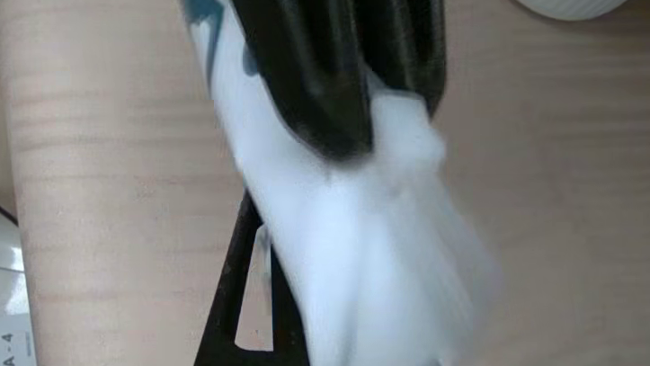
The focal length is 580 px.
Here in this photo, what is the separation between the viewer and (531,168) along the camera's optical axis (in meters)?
0.306

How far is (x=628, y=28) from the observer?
348 millimetres

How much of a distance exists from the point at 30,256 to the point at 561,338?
0.808 ft

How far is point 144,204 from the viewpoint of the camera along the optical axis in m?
0.248

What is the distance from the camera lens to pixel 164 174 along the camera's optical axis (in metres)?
0.254

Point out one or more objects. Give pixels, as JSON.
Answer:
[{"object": "blurred white bag", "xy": [377, 264]}]

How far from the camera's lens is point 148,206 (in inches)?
9.79

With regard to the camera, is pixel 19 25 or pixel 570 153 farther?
pixel 570 153

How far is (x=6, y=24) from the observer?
26.2 cm

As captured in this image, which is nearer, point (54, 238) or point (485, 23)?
point (54, 238)

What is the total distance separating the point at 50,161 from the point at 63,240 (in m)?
0.037

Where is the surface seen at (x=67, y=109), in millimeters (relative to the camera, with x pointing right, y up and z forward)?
(-117, 34, 251)

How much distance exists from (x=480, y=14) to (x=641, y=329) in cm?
17.6

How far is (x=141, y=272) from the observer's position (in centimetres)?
24.0

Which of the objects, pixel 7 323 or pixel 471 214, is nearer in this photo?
pixel 471 214

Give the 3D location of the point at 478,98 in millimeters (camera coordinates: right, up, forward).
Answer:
(77, 43, 309)

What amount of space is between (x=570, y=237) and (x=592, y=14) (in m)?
0.122

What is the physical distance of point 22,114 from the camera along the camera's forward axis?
0.823 feet
